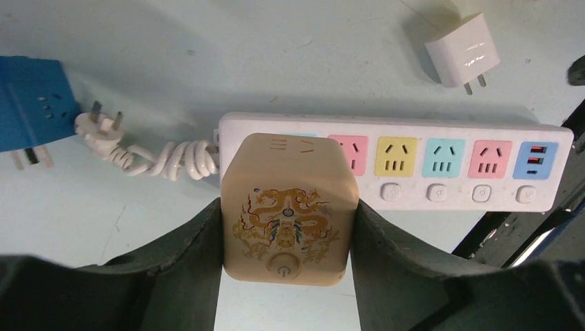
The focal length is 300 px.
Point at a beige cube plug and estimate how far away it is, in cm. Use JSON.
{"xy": [289, 185], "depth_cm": 11.7}
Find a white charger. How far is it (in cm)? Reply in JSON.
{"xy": [461, 52], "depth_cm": 22.8}
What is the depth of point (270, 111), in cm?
25.8
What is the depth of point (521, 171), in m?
0.26
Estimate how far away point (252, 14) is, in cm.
23.5
